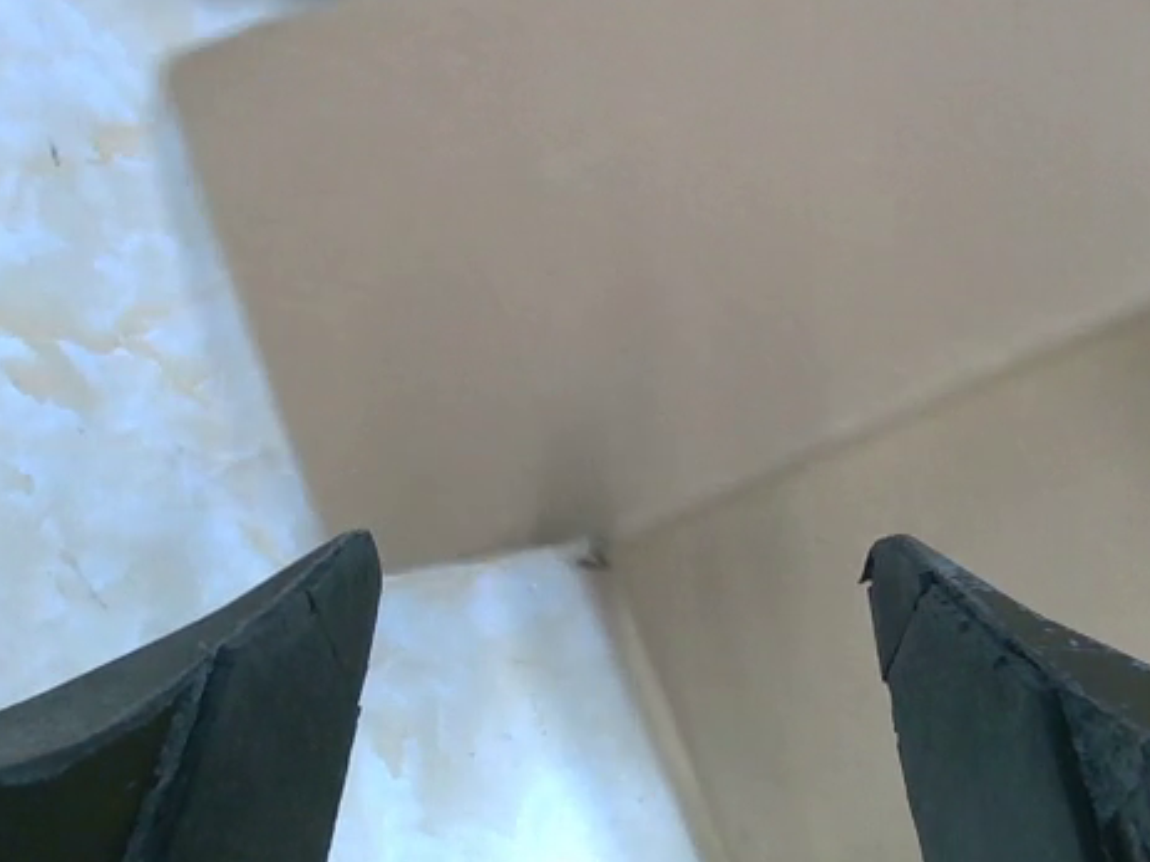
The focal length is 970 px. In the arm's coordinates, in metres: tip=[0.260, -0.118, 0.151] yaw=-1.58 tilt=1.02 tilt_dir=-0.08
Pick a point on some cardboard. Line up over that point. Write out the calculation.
Cardboard: at (679, 160)
Spot straight below the gripper: (592, 571)
Gap right in the picture ≈ 0.026 m
Gap up in the picture ≈ 0.126 m
Picture right, in the arm's axes = (cos(yaw), sin(yaw)) = (cos(-1.58), sin(-1.58)) = (-0.009, -1.000)
Picture up, in the arm's axes = (-sin(yaw), cos(yaw)) = (1.000, -0.009)
Move = gap right × picture right + gap up × picture up = 0.026 × (-0.009, -1.000) + 0.126 × (1.000, -0.009) = (0.126, -0.027) m
Goal = tip + move = (0.260, -0.118) + (0.126, -0.027) = (0.386, -0.145) m
Distance to move = √(0.126² + (-0.027)²) = 0.129 m
Lined up to begin with (within 0.02 m)? 0.129 ≥ 0.02, so no
